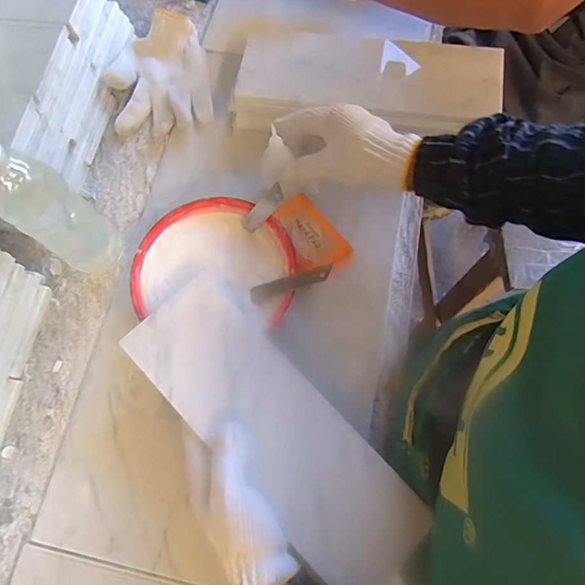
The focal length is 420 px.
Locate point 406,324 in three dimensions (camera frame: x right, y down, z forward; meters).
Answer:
(0.124, 0.035, 0.453)

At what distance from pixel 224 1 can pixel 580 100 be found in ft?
1.740

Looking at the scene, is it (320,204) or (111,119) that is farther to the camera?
(111,119)

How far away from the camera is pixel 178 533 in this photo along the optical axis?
409mm

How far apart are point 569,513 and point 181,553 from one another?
34.8 centimetres

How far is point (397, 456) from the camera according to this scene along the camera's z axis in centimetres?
41.4

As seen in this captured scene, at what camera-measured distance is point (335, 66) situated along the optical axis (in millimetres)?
492

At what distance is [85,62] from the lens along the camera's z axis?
515mm

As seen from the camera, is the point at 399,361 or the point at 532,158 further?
the point at 399,361

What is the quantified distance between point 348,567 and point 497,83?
1.674 feet

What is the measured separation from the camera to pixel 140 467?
42.6 cm

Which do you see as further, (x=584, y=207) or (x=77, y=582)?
(x=77, y=582)

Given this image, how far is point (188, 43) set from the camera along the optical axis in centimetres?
57.0

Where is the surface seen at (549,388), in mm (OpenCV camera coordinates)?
(137, 51, 222)

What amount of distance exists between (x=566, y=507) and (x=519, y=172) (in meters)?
0.245

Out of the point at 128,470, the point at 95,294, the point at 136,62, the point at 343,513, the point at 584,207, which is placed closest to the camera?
the point at 584,207

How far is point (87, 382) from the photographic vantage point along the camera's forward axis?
0.448m

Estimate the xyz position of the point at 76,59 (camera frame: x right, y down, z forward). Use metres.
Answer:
(-0.254, -0.275, 0.504)

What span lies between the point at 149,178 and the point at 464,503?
1.573ft

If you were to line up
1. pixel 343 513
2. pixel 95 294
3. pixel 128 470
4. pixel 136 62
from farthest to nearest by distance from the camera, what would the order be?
pixel 136 62
pixel 95 294
pixel 128 470
pixel 343 513

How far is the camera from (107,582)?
0.394 m

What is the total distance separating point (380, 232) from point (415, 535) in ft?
0.993

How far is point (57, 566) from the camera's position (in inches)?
15.81
